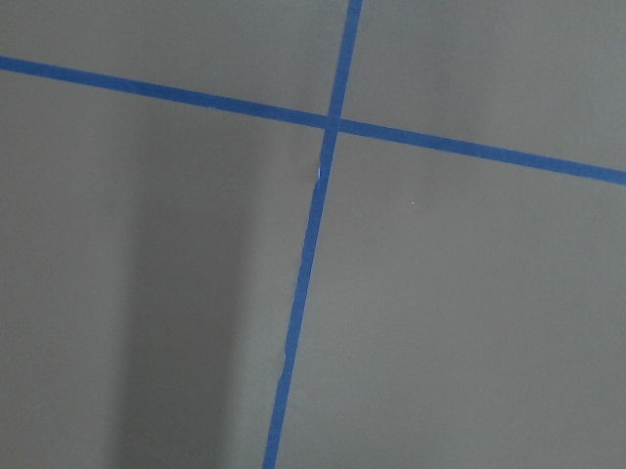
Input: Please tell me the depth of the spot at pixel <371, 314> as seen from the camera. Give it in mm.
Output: It's 359 millimeters away.
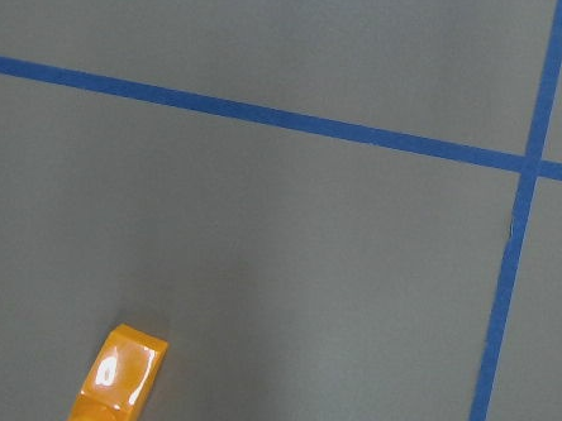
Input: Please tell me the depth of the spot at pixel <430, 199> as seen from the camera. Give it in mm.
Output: It's 345 millimeters away.
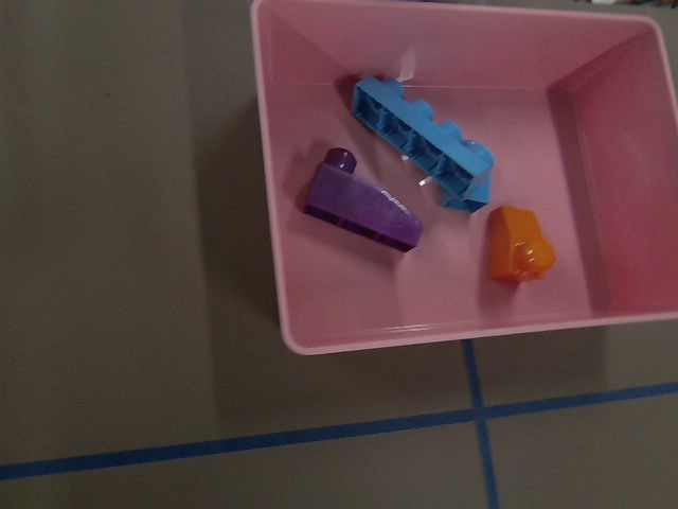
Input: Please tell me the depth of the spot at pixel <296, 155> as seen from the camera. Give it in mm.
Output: It's 425 millimeters away.
